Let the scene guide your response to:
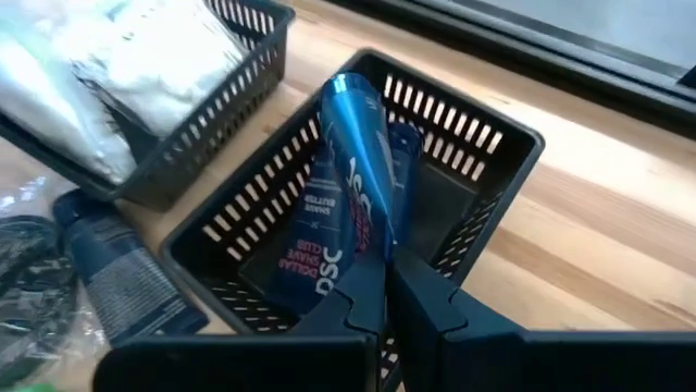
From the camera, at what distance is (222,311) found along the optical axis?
13.7 cm

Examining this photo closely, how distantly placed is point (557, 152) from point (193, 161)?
23.0cm

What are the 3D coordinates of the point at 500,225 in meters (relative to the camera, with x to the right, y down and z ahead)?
(0.086, 0.018, 0.207)

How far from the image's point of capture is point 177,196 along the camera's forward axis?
0.719 feet

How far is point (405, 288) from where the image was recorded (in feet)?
0.256

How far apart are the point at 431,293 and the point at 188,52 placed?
206mm

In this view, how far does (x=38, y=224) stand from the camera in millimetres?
209

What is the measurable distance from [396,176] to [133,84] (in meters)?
0.155

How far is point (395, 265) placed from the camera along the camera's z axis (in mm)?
88

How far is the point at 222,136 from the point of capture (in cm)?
22.6

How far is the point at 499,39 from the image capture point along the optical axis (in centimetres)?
25.9

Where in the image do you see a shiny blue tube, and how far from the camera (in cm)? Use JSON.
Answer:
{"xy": [359, 154], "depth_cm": 11.8}

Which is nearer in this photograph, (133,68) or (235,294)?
(235,294)

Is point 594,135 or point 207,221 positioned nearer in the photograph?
point 207,221

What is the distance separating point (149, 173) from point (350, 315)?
0.524ft

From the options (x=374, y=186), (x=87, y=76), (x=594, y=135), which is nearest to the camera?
(x=374, y=186)

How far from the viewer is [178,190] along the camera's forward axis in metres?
0.216

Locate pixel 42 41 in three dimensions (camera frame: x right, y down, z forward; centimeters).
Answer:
(-14.7, -7.2, 16.4)
